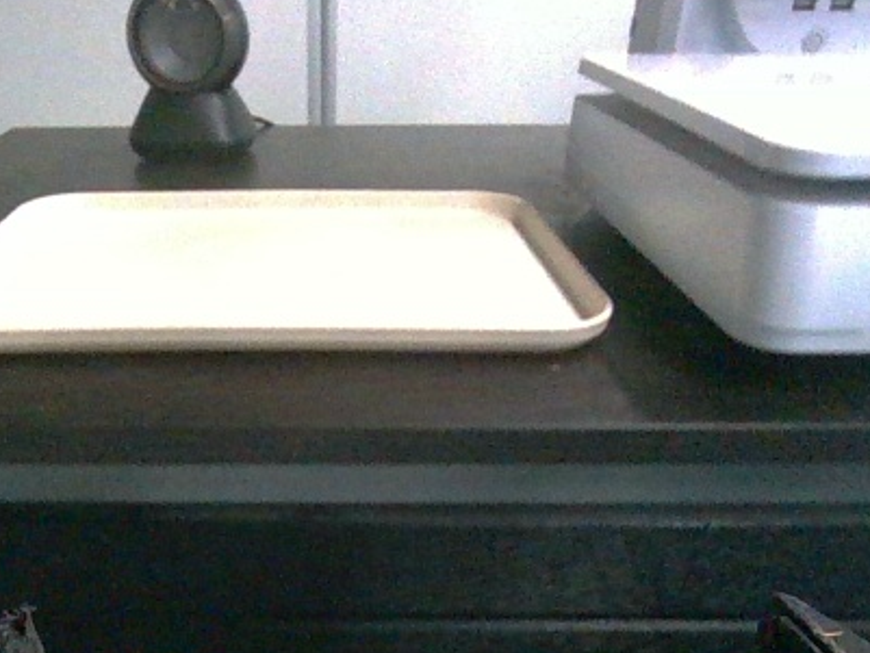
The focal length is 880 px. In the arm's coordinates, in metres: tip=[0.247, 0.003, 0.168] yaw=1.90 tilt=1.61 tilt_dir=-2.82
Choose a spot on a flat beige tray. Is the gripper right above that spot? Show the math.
Flat beige tray: at (254, 270)
Going straight down, the gripper lands: below the image
Gap right in the image ≈ -0.037 m
Gap up in the image ≈ 0.374 m
Image right, in the arm's axes = (cos(yaw), sin(yaw)) = (cos(1.90), sin(1.90)) = (-0.323, 0.946)
Image up, in the arm's axes = (-sin(yaw), cos(yaw)) = (-0.946, -0.323)
Move = gap right × image right + gap up × image up = -0.037 × (-0.323, 0.946) + 0.374 × (-0.946, -0.323) = (-0.342, -0.156) m
Goal = tip + move = (0.247, 0.003) + (-0.342, -0.156) = (-0.095, -0.153) m
Distance to move = √((-0.342)² + (-0.156)²) = 0.376 m
Lined up (within 0.02 m)? 0.376 ≥ 0.02, so no
